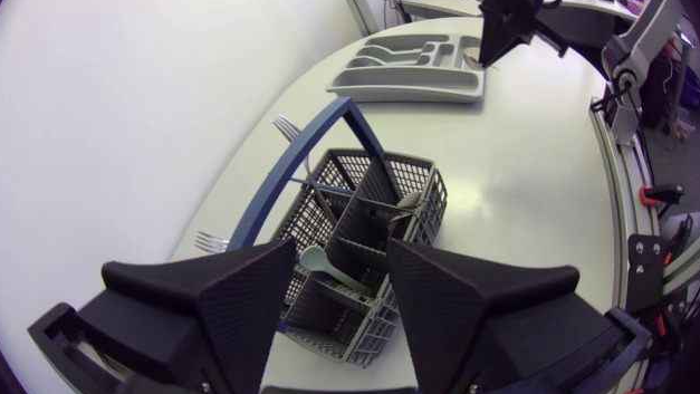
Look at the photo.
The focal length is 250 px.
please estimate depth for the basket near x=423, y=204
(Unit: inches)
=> about 9.4 inches
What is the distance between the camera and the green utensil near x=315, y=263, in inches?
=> about 9.3 inches
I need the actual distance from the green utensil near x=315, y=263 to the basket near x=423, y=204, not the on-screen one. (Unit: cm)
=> about 11.8 centimeters
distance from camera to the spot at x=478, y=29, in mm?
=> about 589 millimeters
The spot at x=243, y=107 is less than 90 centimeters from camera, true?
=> yep
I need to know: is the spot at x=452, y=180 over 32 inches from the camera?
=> nope
